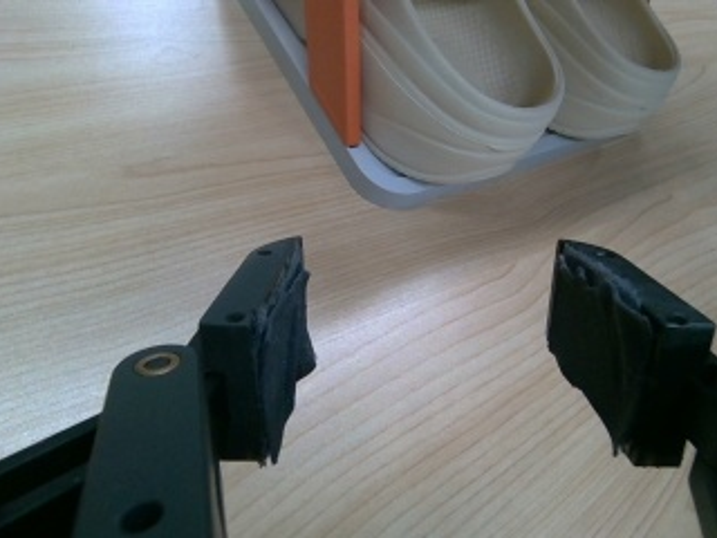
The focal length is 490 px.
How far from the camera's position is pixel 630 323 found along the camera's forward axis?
0.247ft

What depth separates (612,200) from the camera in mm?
287

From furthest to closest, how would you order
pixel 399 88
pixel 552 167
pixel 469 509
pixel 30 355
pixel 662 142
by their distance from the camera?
pixel 662 142
pixel 552 167
pixel 399 88
pixel 469 509
pixel 30 355

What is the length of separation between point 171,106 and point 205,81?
2.2 centimetres

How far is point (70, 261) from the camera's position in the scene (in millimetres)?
169

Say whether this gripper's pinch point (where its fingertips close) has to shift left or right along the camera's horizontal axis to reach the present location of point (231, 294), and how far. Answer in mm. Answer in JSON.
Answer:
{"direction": "left", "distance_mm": 36}

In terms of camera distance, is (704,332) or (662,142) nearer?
(704,332)

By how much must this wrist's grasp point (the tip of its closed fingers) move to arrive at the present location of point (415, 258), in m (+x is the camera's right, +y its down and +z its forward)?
(0.011, -0.007, 0.107)

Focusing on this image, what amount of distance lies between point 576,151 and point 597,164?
0.02 metres

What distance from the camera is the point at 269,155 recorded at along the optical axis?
21.7cm

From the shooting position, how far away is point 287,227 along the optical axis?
0.666ft

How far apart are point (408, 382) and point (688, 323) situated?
128 mm

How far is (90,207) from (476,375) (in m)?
0.16

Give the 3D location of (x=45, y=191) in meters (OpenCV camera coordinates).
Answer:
(-0.111, -0.027, 0.177)

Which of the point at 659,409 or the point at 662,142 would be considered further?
the point at 662,142

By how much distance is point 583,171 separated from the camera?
0.29m

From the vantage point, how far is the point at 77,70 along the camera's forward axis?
0.673ft

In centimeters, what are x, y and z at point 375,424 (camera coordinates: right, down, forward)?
(0.6, 5.7, 17.6)

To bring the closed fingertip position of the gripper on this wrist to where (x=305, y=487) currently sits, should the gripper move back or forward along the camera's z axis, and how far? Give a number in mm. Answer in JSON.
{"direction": "forward", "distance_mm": 48}

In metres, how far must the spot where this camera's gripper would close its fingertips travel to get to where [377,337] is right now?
0.09

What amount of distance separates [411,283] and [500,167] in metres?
0.07

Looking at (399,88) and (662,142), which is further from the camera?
(662,142)

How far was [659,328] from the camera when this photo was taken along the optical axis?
0.07 meters

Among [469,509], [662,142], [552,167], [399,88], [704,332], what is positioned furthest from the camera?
[662,142]

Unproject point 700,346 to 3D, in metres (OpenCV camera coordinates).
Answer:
(0.051, 0.011, 0.069)

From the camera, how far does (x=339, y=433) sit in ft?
0.56

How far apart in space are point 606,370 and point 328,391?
0.365 feet
